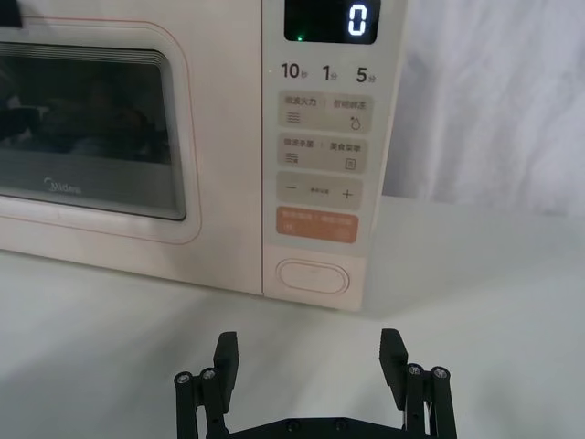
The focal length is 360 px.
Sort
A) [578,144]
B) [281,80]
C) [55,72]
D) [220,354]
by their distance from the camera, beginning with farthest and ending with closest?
[578,144] → [55,72] → [281,80] → [220,354]

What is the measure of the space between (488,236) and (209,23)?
1.273 ft

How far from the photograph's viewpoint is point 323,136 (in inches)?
9.01

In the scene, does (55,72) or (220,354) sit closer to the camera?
(220,354)

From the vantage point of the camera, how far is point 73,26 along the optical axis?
0.230 m

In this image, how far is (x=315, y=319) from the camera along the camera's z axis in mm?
298

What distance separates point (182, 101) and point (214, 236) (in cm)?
10.2

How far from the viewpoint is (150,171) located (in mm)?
276

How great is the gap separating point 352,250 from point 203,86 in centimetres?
15.1

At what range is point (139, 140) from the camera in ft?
0.872

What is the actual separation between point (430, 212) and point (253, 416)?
1.184 feet

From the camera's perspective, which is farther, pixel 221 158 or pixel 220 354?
pixel 221 158

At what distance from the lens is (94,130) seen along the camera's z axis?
0.270m

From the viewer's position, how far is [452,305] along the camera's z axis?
32.1 cm

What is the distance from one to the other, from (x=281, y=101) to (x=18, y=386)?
251mm

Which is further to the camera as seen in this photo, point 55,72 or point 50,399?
point 55,72

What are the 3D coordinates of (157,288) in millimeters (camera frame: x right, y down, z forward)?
(-121, 60, 323)

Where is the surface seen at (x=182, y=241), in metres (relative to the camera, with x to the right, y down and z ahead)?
(-0.090, 0.017, 0.295)

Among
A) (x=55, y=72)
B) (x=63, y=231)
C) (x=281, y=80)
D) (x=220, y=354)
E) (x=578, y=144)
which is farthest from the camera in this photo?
(x=578, y=144)

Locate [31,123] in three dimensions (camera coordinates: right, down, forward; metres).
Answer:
(-0.203, -0.077, 0.278)

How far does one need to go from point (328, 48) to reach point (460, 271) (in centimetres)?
26.8

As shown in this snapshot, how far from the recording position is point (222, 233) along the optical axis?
11.08 inches

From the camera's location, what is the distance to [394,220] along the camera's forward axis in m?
0.457
